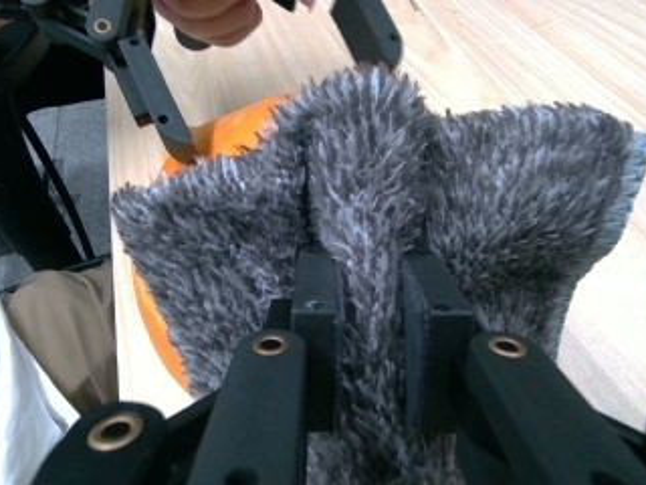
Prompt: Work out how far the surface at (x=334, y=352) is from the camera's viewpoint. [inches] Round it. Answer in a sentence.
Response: It's roughly 3 inches from the lens.

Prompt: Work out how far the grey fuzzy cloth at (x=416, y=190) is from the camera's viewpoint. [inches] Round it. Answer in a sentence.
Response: It's roughly 3 inches from the lens.

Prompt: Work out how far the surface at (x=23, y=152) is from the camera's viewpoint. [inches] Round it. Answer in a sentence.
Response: It's roughly 16 inches from the lens.

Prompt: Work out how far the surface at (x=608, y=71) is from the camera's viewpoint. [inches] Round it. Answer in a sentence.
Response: It's roughly 11 inches from the lens.

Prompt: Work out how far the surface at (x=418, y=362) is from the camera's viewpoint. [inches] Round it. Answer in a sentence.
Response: It's roughly 3 inches from the lens.

